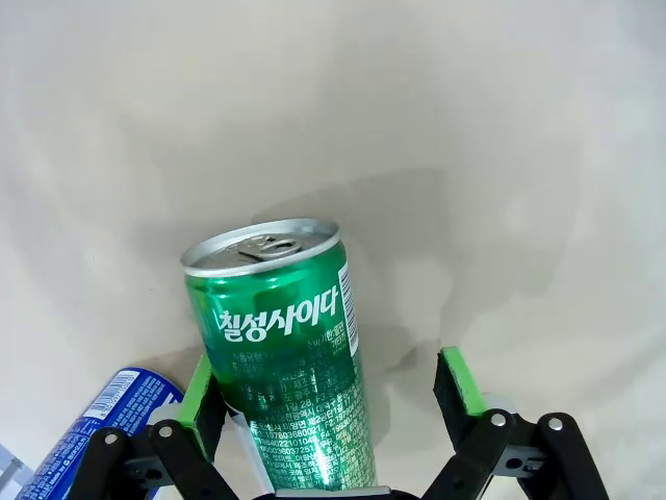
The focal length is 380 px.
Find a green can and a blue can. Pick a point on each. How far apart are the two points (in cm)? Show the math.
Green can: at (286, 354), depth: about 10.2 cm
Blue can: at (127, 404), depth: about 14.2 cm
Offset across the image: about 8.8 cm
Depth offset = 14.2 - 10.2 = 4.0 cm
Straight-line distance = sqrt(offset across the image^2 + depth offset^2) = sqrt(8.8^2 + 4.0^2) = 9.7 cm
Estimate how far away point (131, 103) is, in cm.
12.7
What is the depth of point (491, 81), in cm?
11.5
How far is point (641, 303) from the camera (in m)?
0.14
